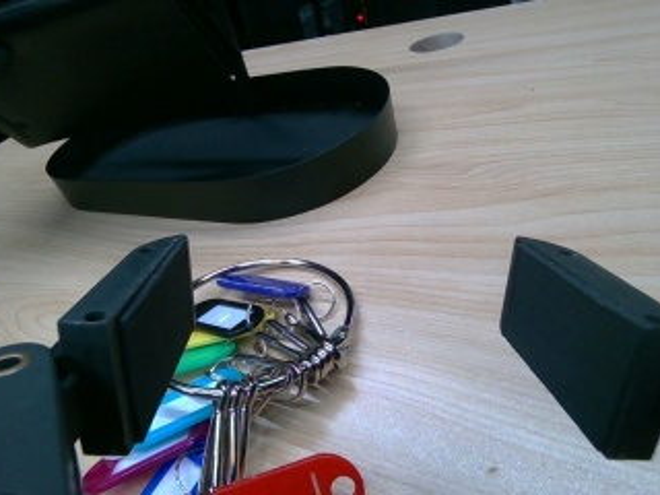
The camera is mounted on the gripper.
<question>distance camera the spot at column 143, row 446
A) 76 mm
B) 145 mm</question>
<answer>B</answer>
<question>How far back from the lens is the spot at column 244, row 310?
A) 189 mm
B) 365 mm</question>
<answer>A</answer>
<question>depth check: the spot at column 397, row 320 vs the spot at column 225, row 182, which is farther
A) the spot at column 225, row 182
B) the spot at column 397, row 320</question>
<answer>A</answer>
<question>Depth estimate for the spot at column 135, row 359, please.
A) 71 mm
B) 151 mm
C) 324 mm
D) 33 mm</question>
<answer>A</answer>
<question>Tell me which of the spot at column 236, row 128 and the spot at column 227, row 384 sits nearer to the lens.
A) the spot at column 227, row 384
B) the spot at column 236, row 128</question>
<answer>A</answer>
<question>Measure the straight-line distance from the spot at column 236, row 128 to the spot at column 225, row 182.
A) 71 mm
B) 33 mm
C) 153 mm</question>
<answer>C</answer>
